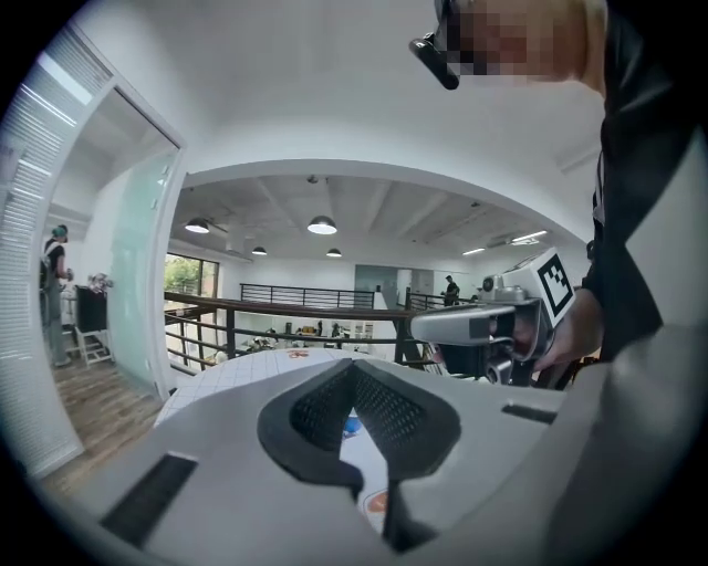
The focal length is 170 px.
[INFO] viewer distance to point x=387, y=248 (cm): 607.7
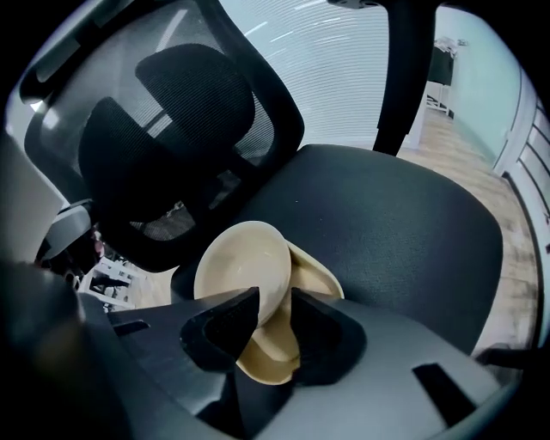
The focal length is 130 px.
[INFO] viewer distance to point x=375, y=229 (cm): 12.1
